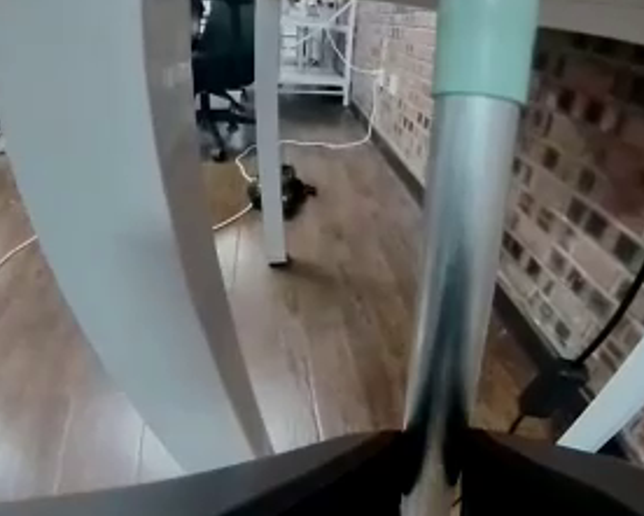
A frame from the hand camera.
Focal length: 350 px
**Question:** Please tell me the depth of the broom handle seen at column 472, row 117 as seen from the camera. Measure in metres. A rough figure will do.
**Answer:** 0.07 m

**Question:** Please tell me the depth of point column 143, row 246 as seen from the camera. Measure in metres. A rough figure will do.
**Answer:** 0.12 m

**Question:** Please tell me the depth of point column 383, row 166 as seen from the camera. Measure in metres. A rough figure will do.
**Answer:** 1.64 m

**Question:** Please tell me the depth of point column 285, row 17 as seen from the camera. Measure in metres. A rough figure will do.
**Answer:** 2.34 m

**Question:** Please tell me the depth of point column 299, row 110 as seen from the camera. Measure in metres. A rough figure will do.
**Answer:** 2.41 m

**Question:** Please tell me the depth of point column 334, row 199 as seen from the camera. Measure in metres. A rough figure will do.
**Answer:** 1.35 m

**Question:** Measure the broom handle seen at column 472, row 117 to point column 334, row 199, straight line. Measure in metres. A rough figure will do.
**Answer:** 1.30 m

**Question:** What's the distance from my viewpoint to point column 271, row 36? Measure in metres. A rough figure will do.
**Answer:** 0.69 m

